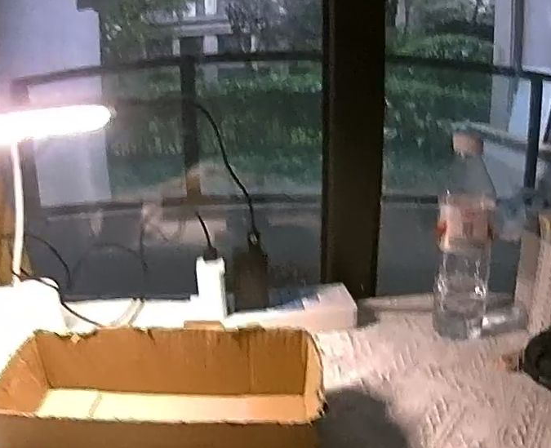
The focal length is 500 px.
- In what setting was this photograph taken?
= Indoors, beside a window
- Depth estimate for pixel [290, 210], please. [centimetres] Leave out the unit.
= 70.9
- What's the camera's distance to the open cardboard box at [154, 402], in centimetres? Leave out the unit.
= 42.0
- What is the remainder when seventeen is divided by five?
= The remainder is two.
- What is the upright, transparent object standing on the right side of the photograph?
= It is a clear plastic bottle with a label around it.
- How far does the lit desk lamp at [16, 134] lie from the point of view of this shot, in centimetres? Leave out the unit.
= 37.5
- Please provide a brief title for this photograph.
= Cluttered Tabletop with Greenery Outside
